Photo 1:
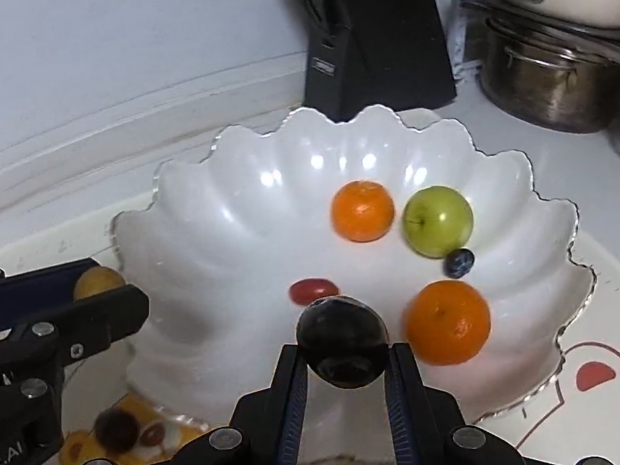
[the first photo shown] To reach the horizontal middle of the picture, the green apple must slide left.
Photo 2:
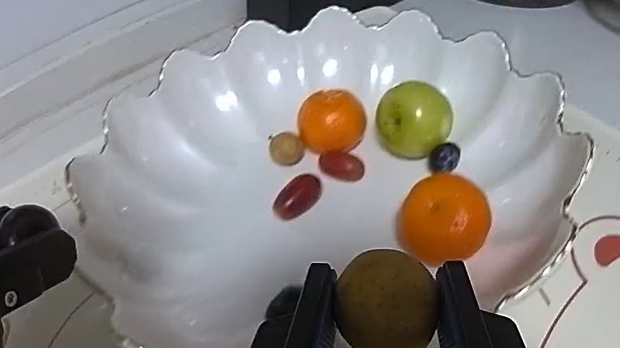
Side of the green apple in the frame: right.
